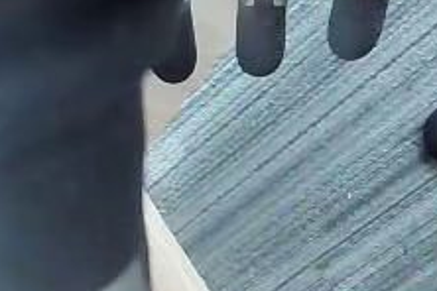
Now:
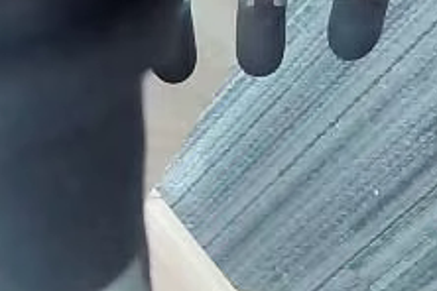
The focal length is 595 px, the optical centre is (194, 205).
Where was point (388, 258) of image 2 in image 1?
[354, 262]
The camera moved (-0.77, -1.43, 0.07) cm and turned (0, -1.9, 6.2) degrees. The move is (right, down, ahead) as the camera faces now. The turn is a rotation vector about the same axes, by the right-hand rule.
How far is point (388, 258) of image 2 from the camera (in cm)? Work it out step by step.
Same point in image 1: (354, 262)
Lens distortion: small
With the camera's turn undone = (354, 262) rotated by (0, 1.9, -6.2) degrees = (381, 244)
Disparity in y = 244 - 258 = -14 px
Pixels from centre = 244 - 205 = 39 px
Depth = (focal length · move down - pixels from centre · move ahead) / disparity = (595 · (-1.43) - 39 · 0.07) / (-14) = (-850.85 - 2.73) / (-14) = -853.58 / (-14) = 61.0 cm
